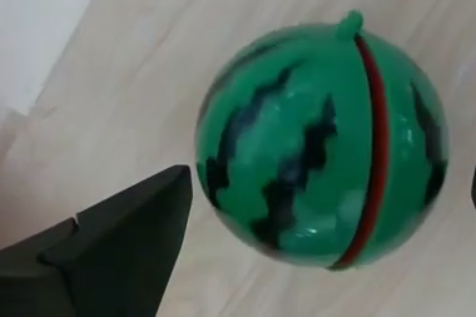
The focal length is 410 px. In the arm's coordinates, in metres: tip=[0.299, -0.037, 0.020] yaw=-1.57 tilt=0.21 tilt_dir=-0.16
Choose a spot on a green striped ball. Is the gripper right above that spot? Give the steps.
Green striped ball: pixel (321, 142)
Where the gripper would land: (336, 186)
Gap right in the picture ≈ -0.005 m
Gap up in the picture ≈ 0.016 m
Picture right, in the arm's axes = (cos(yaw), sin(yaw)) = (cos(-1.57), sin(-1.57)) = (0.001, -1.000)
Picture up, in the arm's axes = (-sin(yaw), cos(yaw)) = (1.000, 0.001)
Move = gap right × picture right + gap up × picture up = -0.005 × (0.001, -1.000) + 0.016 × (1.000, 0.001) = (0.016, 0.005) m
New position = tip + move = (0.299, -0.037) + (0.016, 0.005) = (0.315, -0.032) m
Length of the move = √(0.016² + 0.005²) = 0.017 m
Lined up (within 0.02 m)? 0.017 < 0.02, so yes
